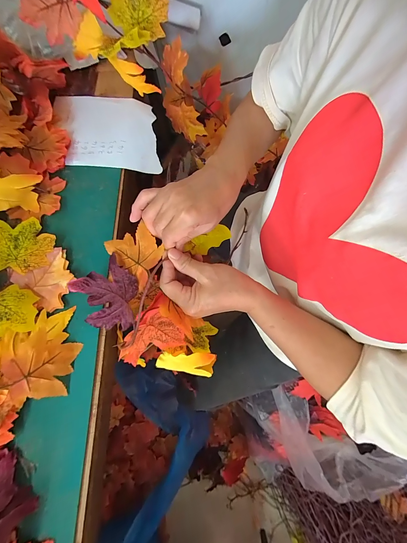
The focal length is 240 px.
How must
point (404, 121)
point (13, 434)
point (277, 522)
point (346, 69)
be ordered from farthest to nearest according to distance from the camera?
point (277, 522) → point (13, 434) → point (346, 69) → point (404, 121)

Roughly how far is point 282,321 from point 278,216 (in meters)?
0.126

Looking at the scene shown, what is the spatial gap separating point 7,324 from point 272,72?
17.51 inches

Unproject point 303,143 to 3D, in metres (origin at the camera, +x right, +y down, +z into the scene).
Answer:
(0.104, -0.135, 0.232)

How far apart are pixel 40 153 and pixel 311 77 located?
397 mm

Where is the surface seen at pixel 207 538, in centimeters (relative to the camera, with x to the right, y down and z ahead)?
(1.6, 91.6, 96.1)

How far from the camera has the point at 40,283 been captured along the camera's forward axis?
0.348m

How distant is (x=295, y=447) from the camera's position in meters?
0.661

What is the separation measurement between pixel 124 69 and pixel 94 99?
0.320ft

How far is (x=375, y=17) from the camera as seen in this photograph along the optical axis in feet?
0.521

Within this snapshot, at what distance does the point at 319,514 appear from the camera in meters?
0.828

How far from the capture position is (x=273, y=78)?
0.265 meters

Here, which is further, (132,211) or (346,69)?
(132,211)

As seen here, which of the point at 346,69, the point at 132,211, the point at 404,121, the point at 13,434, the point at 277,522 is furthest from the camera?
the point at 277,522

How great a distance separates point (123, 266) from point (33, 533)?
1.018 ft

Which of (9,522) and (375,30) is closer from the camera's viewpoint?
(375,30)

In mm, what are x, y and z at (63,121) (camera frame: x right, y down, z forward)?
(-243, -264, 392)

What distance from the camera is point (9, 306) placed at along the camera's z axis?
1.034 feet

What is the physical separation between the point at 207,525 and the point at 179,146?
1302 millimetres

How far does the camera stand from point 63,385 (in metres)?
0.324

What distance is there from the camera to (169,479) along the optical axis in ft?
2.459

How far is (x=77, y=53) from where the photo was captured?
367 millimetres

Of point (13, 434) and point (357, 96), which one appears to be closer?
point (357, 96)
